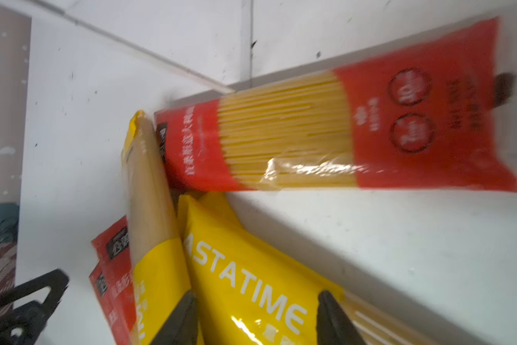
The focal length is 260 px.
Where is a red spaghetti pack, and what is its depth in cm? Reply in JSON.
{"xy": [386, 121], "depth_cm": 15.4}
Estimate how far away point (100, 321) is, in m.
0.367
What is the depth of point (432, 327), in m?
0.160
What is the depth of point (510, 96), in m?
0.134
